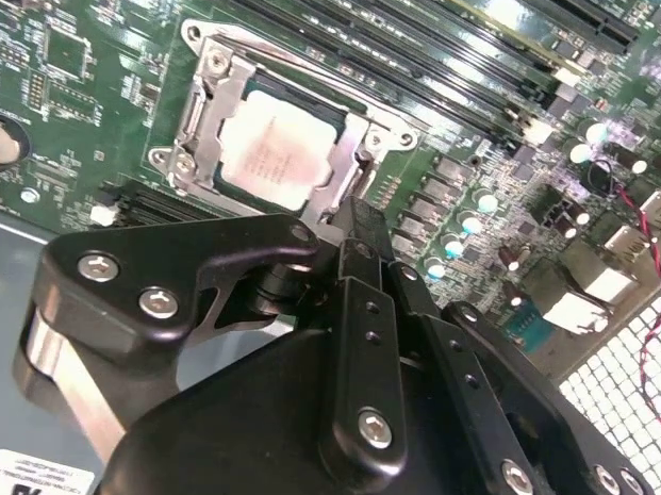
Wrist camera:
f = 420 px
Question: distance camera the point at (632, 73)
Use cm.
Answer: 16.4 centimeters

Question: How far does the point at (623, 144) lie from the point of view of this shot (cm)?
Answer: 17.8 centimeters

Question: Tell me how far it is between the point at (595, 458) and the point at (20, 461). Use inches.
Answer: 6.4 inches

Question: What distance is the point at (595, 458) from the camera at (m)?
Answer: 0.082 meters

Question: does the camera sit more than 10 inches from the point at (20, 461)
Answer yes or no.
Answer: no

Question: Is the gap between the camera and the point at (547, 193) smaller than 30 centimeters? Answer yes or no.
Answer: yes

